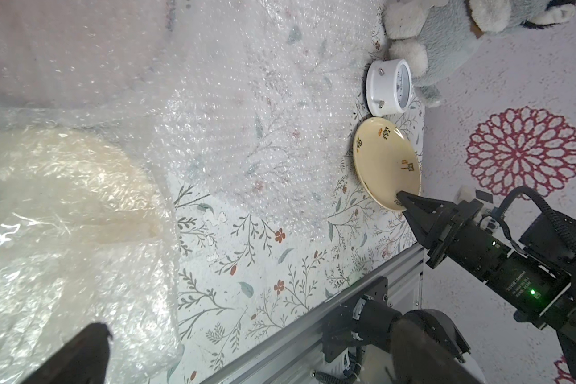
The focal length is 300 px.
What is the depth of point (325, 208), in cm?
41.9
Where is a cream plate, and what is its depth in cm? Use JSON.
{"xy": [387, 164], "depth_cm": 52.9}
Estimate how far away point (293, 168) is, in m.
0.371
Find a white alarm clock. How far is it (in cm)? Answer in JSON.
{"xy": [390, 76], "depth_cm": 46.1}
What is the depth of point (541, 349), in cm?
61.3
